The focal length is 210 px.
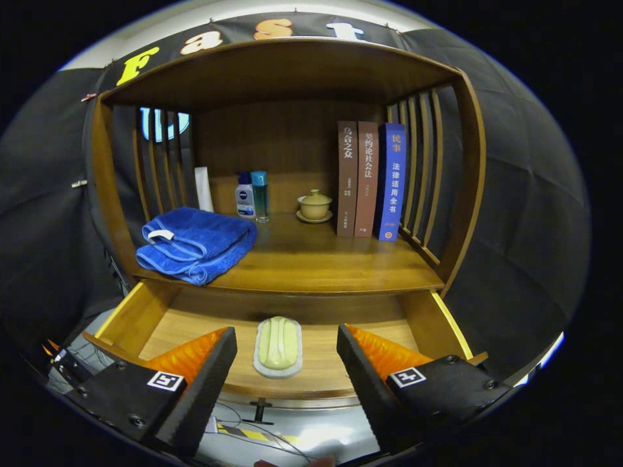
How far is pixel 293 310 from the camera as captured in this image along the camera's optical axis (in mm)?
378

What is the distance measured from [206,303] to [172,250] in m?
0.165

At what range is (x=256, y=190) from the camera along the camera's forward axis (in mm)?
486

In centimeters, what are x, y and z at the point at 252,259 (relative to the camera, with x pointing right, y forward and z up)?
(-10.2, 35.8, -5.1)

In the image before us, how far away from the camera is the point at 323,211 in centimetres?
50.1

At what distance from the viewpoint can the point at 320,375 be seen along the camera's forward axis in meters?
0.247

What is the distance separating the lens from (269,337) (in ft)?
0.944

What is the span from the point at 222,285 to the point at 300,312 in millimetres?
166

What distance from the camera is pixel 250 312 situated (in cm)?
36.8

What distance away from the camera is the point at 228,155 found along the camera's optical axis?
20.33 inches

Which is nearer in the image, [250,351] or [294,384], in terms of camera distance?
[294,384]

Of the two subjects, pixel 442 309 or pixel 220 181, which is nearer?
pixel 442 309

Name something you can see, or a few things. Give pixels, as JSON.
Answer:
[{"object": "slatted brown wooden shelf cabinet", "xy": [281, 71]}]

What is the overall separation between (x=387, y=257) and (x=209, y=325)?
1.174ft

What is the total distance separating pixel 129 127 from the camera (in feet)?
2.084

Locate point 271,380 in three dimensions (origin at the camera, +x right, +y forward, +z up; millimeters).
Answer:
(-51, 237, -249)

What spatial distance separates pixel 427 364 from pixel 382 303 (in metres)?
0.350

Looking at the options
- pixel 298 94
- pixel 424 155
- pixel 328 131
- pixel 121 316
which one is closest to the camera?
pixel 121 316
